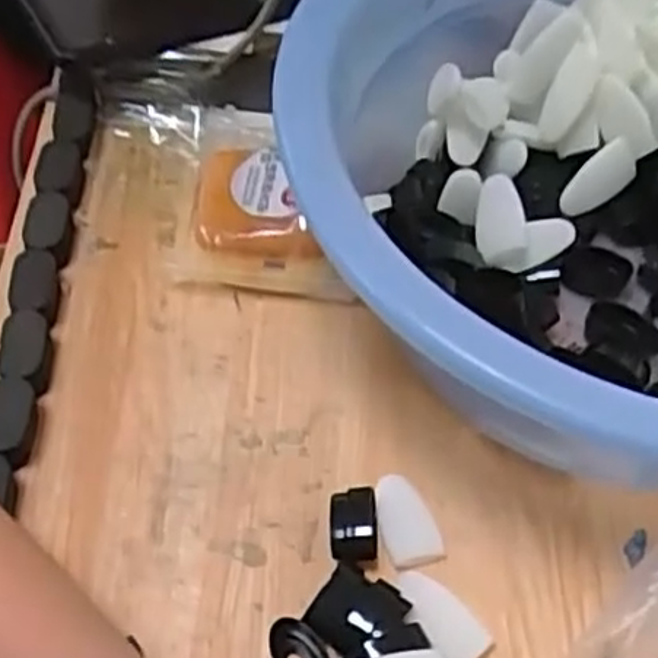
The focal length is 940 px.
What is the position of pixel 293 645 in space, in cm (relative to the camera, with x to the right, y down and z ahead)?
(-1.4, 12.4, 35.3)

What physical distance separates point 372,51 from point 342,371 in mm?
168

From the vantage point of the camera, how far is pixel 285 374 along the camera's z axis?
44.6cm

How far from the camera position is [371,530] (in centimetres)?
38.3

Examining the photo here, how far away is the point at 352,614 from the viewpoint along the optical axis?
0.353m

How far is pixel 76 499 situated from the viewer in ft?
1.301

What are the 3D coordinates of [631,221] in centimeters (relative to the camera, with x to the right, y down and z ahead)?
(16.2, -5.5, 51.3)

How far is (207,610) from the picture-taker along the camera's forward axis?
0.368m

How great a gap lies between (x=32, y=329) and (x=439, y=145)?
23.1 centimetres

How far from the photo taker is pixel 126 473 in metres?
0.406

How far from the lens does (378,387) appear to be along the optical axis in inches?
17.58

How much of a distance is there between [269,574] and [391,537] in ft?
0.176

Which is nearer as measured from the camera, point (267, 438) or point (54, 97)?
point (267, 438)

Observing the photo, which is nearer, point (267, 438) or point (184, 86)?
point (267, 438)

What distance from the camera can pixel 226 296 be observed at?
1.561 ft

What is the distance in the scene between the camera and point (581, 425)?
31.0 cm

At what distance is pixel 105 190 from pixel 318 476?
21.2cm

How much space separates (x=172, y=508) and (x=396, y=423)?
110 millimetres

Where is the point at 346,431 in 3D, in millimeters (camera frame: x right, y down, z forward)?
(8, 48, 428)

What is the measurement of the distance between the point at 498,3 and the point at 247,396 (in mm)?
262

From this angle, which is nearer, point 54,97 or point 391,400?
point 391,400
